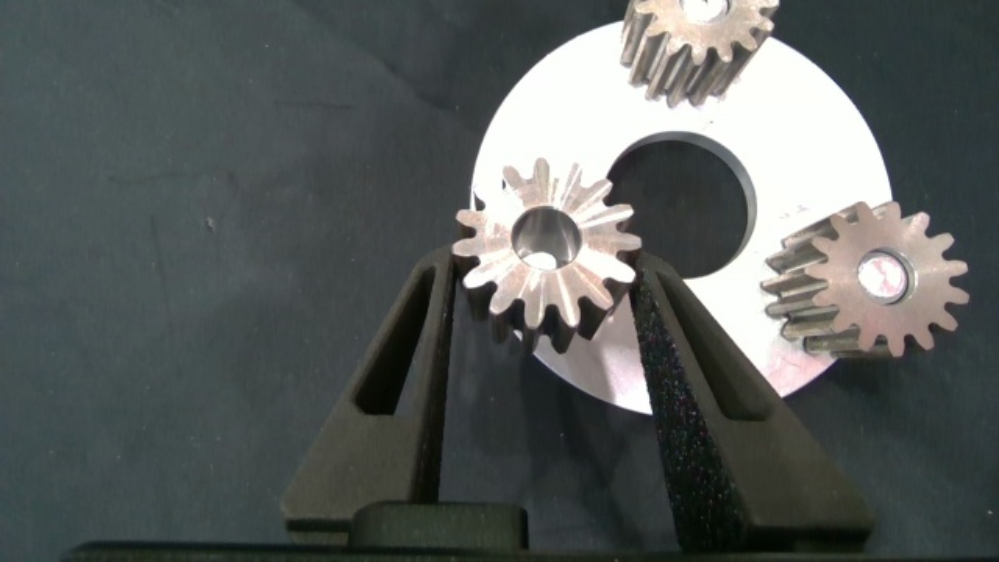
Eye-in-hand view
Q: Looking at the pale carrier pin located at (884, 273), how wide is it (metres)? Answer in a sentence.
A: The true width of the pale carrier pin located at (884, 273) is 0.013 metres.
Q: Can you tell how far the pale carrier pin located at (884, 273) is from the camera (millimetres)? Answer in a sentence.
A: The pale carrier pin located at (884, 273) has a depth from the camera of 135 millimetres.
